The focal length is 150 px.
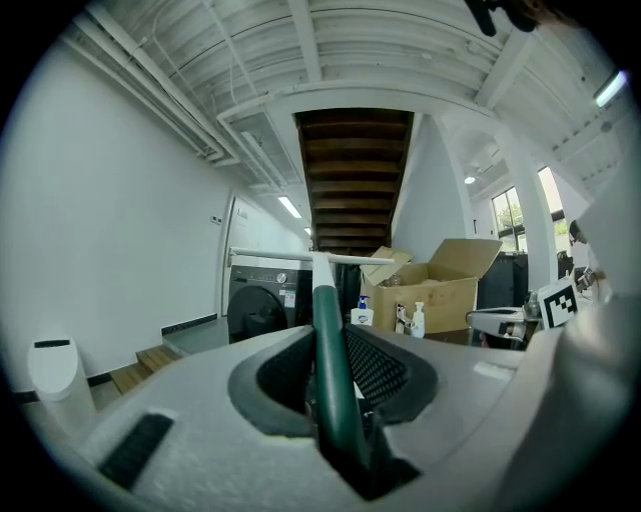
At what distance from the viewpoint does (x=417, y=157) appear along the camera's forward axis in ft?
4.751

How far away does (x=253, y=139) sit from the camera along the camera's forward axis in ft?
4.563

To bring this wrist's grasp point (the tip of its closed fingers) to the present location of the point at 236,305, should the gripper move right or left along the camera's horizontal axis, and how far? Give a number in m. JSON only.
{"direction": "left", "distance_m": 0.642}

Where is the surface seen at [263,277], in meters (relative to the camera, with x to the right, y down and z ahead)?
(-0.422, 0.159, 0.987)

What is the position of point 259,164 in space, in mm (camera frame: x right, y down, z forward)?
(-917, -1261, 1836)

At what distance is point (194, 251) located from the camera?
1.568 metres

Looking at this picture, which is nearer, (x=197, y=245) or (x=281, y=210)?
(x=197, y=245)

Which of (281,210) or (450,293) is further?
(281,210)

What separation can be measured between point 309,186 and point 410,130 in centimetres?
138.1

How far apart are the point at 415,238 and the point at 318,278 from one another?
190.3 cm

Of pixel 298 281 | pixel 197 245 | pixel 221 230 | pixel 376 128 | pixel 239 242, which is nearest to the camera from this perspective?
pixel 298 281

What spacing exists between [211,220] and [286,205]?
1.655m

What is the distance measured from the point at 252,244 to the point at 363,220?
82.92 inches

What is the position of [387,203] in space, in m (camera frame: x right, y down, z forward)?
(0.896, -0.744, 2.055)

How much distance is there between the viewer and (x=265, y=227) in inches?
126.60

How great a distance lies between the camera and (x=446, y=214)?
1057mm

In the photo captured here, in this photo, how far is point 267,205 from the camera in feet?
10.616

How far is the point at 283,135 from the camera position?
1434 mm

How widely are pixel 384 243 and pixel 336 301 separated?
273.0cm

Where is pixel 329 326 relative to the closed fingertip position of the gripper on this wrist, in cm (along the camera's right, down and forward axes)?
(-0.6, -0.2, -0.9)

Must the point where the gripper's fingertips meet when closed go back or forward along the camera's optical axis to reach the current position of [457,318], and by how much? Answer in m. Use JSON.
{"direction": "forward", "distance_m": 0.473}

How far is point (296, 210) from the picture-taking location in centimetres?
346.5

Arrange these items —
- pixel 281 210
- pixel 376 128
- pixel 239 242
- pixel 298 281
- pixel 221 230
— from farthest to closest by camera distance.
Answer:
pixel 281 210, pixel 239 242, pixel 221 230, pixel 376 128, pixel 298 281

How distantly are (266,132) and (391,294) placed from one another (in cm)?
225.3

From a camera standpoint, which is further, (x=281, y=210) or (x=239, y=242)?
(x=281, y=210)

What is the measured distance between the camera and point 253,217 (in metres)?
2.781

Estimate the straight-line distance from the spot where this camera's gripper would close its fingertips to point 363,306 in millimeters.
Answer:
538
